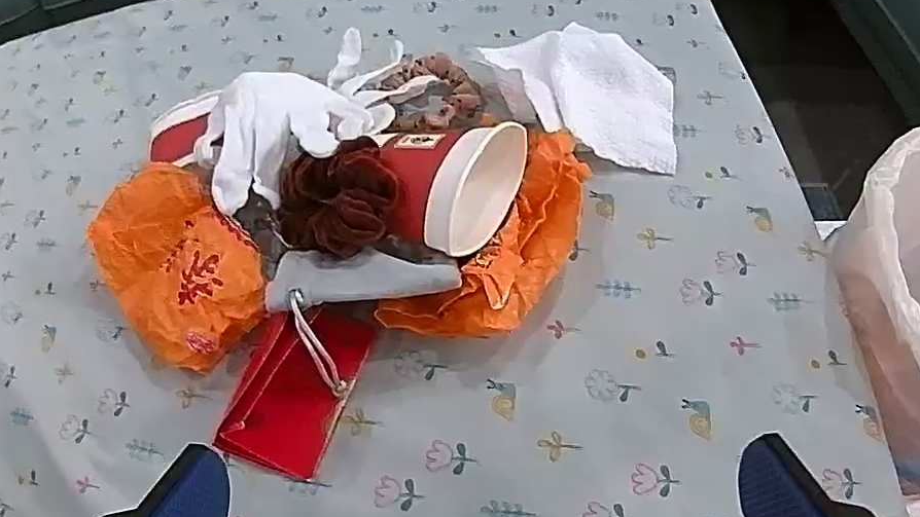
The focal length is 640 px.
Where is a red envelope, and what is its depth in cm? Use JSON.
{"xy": [279, 423], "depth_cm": 30.2}
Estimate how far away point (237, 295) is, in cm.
31.6
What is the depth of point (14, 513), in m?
0.274
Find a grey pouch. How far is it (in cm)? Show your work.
Position in the image: (376, 274)
Edges: (271, 282), (451, 261)
Size in pixels = sqrt((451 - 271)**2 + (282 - 261)**2) = 181 px
Real size ~ 9.2 cm
Distance from the camera = focal length * real size / size in pixels = 640 * 9.2 / 181 = 32.5 cm
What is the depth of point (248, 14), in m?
0.523
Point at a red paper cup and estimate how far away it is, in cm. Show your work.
Position in the image: (462, 182)
Edges: (452, 131), (465, 255)
Size in pixels = sqrt((465 - 452)**2 + (255 - 131)**2) = 125 px
Real size ~ 6.6 cm
Distance from the camera = focal length * real size / size in pixels = 640 * 6.6 / 125 = 33.8 cm
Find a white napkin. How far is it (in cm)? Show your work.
Position in the image: (581, 80)
Edges: (506, 47), (673, 126)
Size in pixels = sqrt((673 - 506)**2 + (126 - 47)**2) = 185 px
Real size ~ 12.5 cm
Distance from the camera = focal length * real size / size in pixels = 640 * 12.5 / 185 = 43.2 cm
